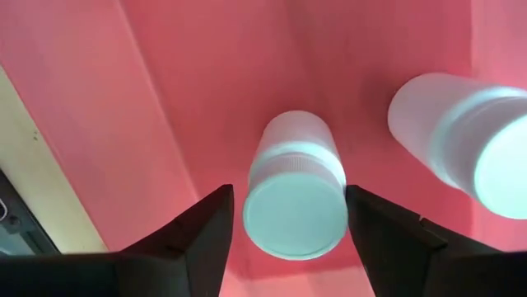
In its own frame, the gripper should go toward the shallow red plastic tray near column 189, row 74 by 5.4 cm to the left and 4.2 cm up.
The small white pill bottle near column 294, row 189 is located 2.4 cm from the end effector's fingertips.
The approach depth from the fingertips to the shallow red plastic tray near column 189, row 74 is about 5.6 cm.
